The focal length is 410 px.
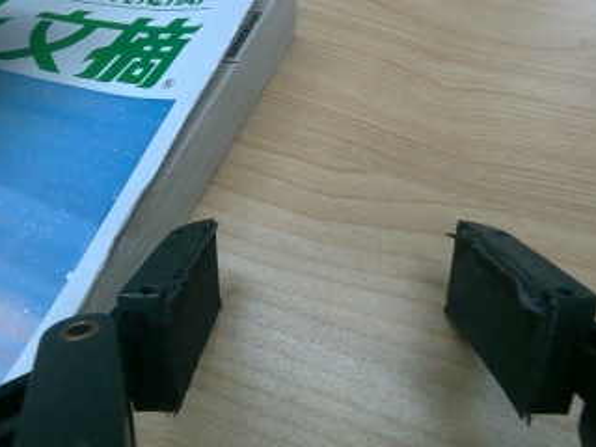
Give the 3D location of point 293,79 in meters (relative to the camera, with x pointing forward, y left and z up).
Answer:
(0.150, 0.002, 0.054)

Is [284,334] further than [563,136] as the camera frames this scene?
No

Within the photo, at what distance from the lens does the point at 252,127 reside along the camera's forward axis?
138mm

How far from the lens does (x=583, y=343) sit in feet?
0.20

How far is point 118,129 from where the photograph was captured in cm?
10.9

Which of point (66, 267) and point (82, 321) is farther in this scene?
point (66, 267)

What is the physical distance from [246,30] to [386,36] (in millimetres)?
63

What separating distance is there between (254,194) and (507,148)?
84 mm

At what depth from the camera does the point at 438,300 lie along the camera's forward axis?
10.7 centimetres

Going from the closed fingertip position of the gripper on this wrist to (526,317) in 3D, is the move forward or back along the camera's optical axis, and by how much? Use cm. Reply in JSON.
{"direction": "back", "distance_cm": 4.7}

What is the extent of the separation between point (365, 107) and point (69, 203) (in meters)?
0.10

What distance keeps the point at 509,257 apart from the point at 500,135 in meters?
0.08

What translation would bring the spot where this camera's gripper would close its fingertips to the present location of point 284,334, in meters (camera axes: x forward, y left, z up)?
(-0.010, 0.013, -0.022)

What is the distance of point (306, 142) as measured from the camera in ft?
0.44

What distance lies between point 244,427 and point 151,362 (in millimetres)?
39

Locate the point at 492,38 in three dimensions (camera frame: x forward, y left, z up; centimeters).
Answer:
(16.1, -7.8, 7.4)

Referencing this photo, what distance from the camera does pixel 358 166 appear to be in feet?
0.42

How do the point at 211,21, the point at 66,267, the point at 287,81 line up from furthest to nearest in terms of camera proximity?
the point at 287,81
the point at 211,21
the point at 66,267

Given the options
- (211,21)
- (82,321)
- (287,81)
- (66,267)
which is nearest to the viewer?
(82,321)

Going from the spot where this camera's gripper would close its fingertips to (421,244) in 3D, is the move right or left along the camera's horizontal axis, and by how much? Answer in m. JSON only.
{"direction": "right", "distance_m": 0.026}

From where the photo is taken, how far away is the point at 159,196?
0.10 metres

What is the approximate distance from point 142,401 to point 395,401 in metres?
0.06

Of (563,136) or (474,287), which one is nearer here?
(474,287)

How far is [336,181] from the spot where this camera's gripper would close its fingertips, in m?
0.02

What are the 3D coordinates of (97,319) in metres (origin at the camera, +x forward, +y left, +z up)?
(0.062, 0.031, -0.015)

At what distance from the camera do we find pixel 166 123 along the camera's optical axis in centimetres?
10.6

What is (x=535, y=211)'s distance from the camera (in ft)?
0.39
